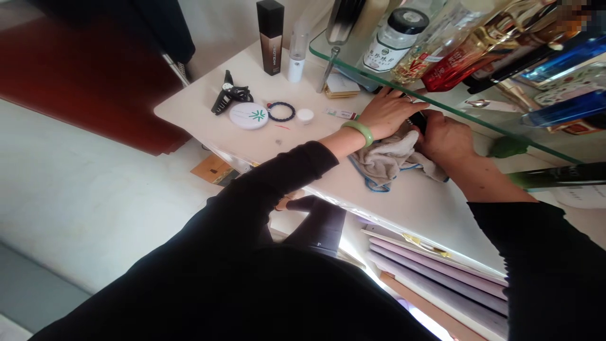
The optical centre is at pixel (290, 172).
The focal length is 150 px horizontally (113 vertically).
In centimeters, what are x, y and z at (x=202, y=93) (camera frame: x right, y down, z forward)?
(-18.6, -22.1, 31.1)

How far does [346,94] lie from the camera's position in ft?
1.10

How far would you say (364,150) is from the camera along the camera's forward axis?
28.6 cm

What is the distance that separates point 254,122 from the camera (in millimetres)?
285

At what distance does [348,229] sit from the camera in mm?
995

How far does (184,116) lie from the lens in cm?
29.6

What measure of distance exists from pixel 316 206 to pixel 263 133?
1.405 ft

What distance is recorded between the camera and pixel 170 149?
3.096 feet

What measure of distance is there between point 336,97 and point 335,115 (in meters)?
0.06

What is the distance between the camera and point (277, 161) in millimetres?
220

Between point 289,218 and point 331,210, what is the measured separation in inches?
18.03

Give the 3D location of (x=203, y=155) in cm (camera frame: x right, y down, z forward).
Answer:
(-65.2, -16.4, 109.5)

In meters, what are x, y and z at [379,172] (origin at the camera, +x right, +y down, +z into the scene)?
(0.171, 0.001, 0.283)

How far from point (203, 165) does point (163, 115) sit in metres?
0.52

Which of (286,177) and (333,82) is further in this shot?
(333,82)

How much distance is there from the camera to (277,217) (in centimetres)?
91.7

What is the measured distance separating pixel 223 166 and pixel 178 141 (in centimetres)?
52.1

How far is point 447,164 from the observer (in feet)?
0.86

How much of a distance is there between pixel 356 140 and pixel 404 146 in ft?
0.34
